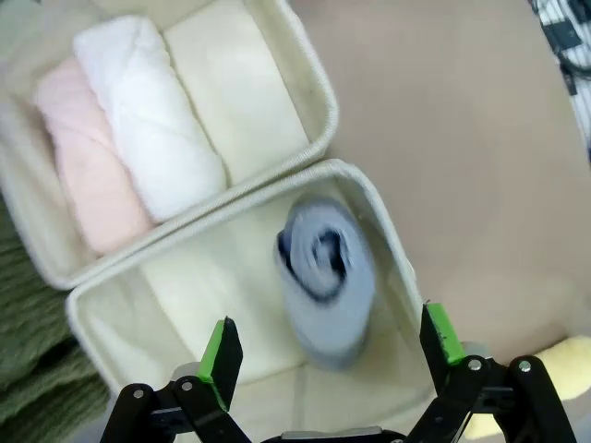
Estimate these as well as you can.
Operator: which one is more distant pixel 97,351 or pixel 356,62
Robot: Looks like pixel 356,62.
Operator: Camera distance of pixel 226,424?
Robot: I'd estimate 7.9 cm.
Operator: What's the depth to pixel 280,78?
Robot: It's about 31.9 cm away.
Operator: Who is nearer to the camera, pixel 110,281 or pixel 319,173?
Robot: Pixel 319,173 is nearer.
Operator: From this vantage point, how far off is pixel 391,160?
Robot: Pixel 391,160 sits about 33.6 cm away.
